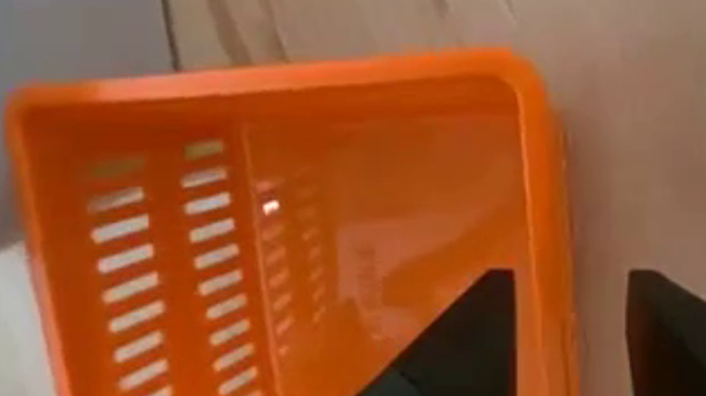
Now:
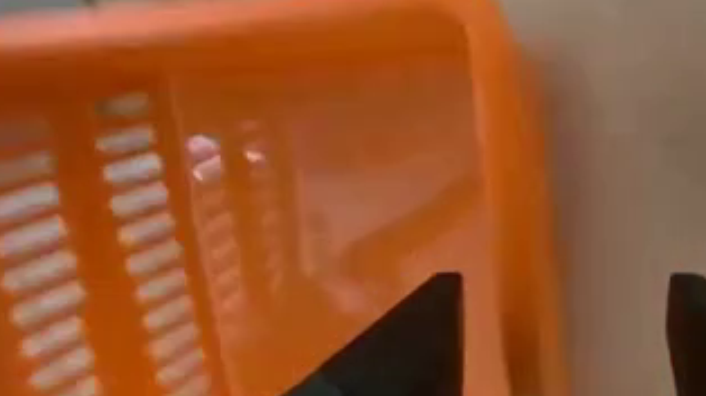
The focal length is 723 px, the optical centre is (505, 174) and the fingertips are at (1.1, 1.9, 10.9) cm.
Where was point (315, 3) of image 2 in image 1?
[379, 68]
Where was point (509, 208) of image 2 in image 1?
[546, 225]
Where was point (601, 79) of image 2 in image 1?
[616, 133]
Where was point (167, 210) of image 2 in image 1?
[235, 241]
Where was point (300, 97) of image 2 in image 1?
[351, 147]
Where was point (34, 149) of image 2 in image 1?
[134, 185]
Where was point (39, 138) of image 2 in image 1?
[138, 175]
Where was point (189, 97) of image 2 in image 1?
[259, 145]
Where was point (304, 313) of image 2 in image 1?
[345, 336]
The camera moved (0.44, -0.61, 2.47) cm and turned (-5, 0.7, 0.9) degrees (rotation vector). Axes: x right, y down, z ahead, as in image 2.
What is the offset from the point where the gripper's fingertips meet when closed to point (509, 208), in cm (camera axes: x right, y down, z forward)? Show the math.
Match in image 1: (546, 225)
Lens distortion: small
Corrected for the turn = (546, 225) rotated by (5, -0.7, -0.9) degrees = (537, 161)
Disparity in y = 161 − 208 = -47 px
Pixels from centre = 161 − 174 = -13 px
Depth = (focal length × move down − pixels from centre × move ahead) / disparity = (723 × (-0.61) − (-13) × 2.47) / (-47) = (-441.03 − (-32.11)) / (-47) = -408.92 / (-47) = 8.7 cm
Right of the camera = (x − centre x) × depth / focal length = (509 − 505) × 8.7 / 723 = 0.0 cm
Down from the camera = (y − centre y) × depth / focal length = (208 − 174) × 8.7 / 723 = 0.4 cm
From the fingertips = (right, down, depth) − fingertips = (0.0, 0.4, 8.7) − (1.1, 1.9, 10.9) = (-1.1, -1.5, -2.2) cm
Would closing now pinch that exact spot? no
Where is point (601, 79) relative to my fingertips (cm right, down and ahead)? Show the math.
Match in image 1: (616, 133)
Lens distortion: small, but the shift is too small to rely on once the turn is undone
Depth ≈ 14.0 cm
Right of the camera = (x − centre x) × depth / focal length = (601 − 505) × 14.0 / 723 = 1.9 cm
Down from the camera = (y − centre y) × depth / focal length = (79 − 174) × 14.0 / 723 = -1.8 cm
From the fingertips = (right, down, depth) − fingertips = (1.9, -1.8, 14.0) − (1.1, 1.9, 10.9) = (0.8, -3.7, 3.1) cm
Would closing now pinch that exact spot? no
